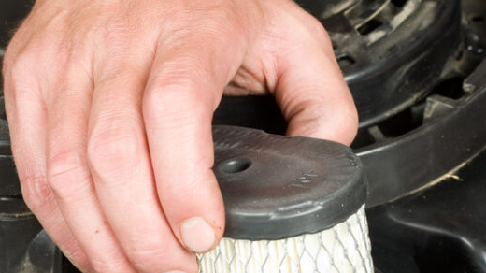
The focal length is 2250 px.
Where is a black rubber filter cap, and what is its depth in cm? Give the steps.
Pixel: (284, 183)
Edges: (216, 175), (367, 194)
Size in pixels = √((367 − 216)² + (194 − 175)²) = 152 px
Real size ≈ 4.2 cm
Distance from the camera = focal length × real size ÷ size in pixels = 2250 × 4.2 ÷ 152 = 62.2 cm
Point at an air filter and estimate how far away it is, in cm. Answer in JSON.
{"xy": [282, 254], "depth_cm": 62.5}
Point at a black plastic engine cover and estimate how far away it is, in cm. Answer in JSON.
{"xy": [453, 251], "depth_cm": 68.4}
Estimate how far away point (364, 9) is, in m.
0.736
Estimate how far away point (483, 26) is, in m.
0.779
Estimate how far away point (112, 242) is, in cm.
63.2
